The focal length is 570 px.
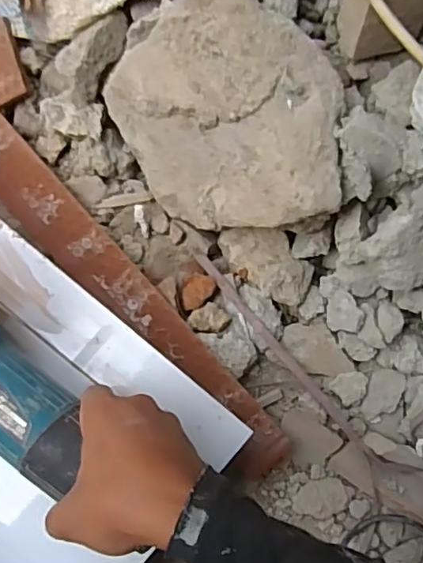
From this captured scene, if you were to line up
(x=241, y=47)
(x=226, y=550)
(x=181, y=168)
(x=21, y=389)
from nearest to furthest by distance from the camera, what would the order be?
(x=226, y=550) < (x=21, y=389) < (x=241, y=47) < (x=181, y=168)

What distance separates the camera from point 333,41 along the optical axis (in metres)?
0.516

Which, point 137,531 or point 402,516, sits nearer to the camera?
point 137,531

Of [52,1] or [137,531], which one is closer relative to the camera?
[137,531]

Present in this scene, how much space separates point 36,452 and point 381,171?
0.327 meters

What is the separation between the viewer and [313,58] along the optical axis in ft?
1.555

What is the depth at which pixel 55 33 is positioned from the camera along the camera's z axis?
0.538 meters

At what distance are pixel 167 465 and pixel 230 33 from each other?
32.6 cm

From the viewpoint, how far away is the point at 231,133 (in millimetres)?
481

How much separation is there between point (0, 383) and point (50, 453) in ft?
0.182

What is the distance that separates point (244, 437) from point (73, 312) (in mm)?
167

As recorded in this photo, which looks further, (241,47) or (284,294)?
(284,294)

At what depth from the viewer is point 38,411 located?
0.379m

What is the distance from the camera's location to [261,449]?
50.2 cm

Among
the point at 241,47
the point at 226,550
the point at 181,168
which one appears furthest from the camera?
the point at 181,168

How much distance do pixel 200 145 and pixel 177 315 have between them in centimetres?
14.4

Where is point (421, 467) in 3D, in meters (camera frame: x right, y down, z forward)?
(0.202, 0.180, 0.511)

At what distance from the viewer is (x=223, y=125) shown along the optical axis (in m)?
0.482

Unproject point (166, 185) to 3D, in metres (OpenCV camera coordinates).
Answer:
(-0.037, -0.079, 0.536)

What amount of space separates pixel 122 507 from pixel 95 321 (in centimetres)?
18.3

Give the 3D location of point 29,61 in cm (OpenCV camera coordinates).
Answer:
(-15.6, -18.6, 57.6)

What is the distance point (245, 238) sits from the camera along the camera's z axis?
0.543 m

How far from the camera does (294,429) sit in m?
0.538
